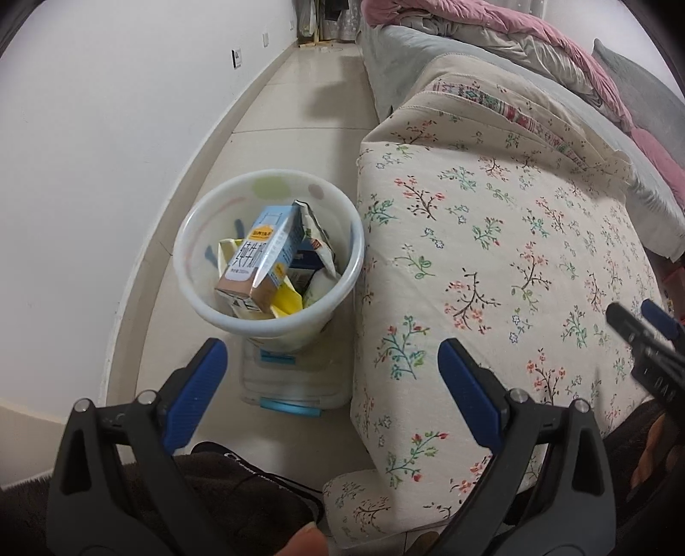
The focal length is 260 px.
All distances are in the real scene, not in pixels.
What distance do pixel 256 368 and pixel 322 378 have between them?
0.097 meters

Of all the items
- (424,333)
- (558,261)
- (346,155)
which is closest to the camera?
(424,333)

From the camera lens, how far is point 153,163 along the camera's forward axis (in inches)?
19.55

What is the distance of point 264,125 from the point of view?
91.5 cm

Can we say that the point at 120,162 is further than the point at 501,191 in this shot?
Yes

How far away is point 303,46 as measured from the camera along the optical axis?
5.978 ft

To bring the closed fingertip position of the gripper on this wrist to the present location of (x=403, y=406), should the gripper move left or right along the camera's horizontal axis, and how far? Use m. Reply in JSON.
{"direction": "right", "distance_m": 0.048}

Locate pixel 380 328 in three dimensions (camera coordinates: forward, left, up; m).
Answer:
(0.197, -0.037, -0.045)

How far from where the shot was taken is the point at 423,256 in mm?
211

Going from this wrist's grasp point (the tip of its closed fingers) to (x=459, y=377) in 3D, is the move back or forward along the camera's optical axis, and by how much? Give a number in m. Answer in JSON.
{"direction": "back", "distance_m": 0.046}

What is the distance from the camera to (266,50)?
3.625 feet

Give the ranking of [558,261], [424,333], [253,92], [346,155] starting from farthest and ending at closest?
[253,92] → [346,155] → [558,261] → [424,333]

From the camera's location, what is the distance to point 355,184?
72.5 centimetres

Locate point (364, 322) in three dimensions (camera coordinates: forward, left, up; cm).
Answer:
(23.1, -2.9, -4.7)

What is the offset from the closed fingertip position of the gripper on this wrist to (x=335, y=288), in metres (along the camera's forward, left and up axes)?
(0.084, -0.003, 0.019)

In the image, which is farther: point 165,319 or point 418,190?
point 165,319

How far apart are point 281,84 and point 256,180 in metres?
1.299

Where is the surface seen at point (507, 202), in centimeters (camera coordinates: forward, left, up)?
(25.4, -20.7, 7.9)

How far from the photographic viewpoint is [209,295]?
270 millimetres

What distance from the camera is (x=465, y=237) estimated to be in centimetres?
22.5

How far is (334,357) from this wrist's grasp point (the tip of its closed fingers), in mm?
247

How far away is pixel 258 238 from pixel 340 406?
0.244 m

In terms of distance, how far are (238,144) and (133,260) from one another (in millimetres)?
591

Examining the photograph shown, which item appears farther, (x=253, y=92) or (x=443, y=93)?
(x=253, y=92)

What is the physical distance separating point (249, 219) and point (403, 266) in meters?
0.214

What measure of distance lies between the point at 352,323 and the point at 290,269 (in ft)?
0.455

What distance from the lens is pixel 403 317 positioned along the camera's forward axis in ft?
0.611
